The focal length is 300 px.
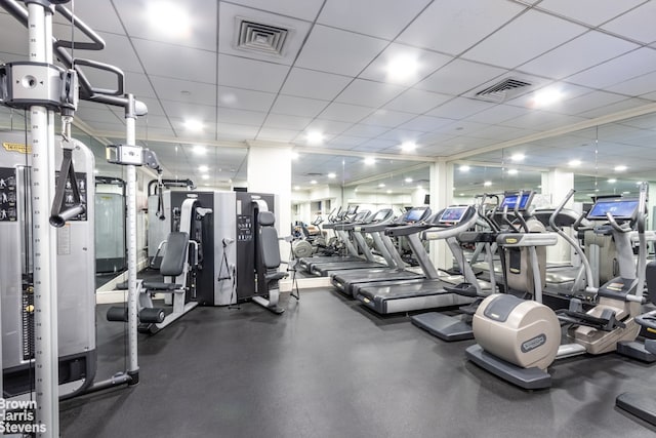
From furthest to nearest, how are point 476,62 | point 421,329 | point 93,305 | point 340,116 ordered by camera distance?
point 340,116 > point 421,329 > point 476,62 > point 93,305

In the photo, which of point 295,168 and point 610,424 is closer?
point 610,424

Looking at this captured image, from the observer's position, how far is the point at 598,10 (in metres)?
2.24

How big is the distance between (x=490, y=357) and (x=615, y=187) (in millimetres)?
6740

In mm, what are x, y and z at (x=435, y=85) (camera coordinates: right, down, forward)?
(1252, -1557, 3562)

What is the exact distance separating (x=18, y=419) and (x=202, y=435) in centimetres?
120

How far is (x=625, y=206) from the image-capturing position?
10.2 feet

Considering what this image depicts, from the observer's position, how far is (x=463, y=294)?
3764 millimetres

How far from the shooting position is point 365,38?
2.64 metres

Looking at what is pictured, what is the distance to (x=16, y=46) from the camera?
9.30 feet

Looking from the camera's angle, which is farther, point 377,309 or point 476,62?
point 377,309

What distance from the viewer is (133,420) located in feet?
6.85

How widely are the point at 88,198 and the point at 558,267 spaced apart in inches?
322

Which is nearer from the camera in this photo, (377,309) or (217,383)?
(217,383)

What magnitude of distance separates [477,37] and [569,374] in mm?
3043

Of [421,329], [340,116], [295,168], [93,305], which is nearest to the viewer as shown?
[93,305]

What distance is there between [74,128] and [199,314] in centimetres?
354

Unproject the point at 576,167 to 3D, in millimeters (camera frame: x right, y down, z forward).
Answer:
(5816, -1199, 7133)

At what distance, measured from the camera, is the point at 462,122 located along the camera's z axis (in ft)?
16.2

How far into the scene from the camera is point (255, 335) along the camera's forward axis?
3602 millimetres

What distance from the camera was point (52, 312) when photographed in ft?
3.63

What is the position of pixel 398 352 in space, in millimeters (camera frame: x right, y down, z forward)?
(729, 1383, 3164)

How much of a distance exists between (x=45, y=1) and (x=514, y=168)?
8.48 m
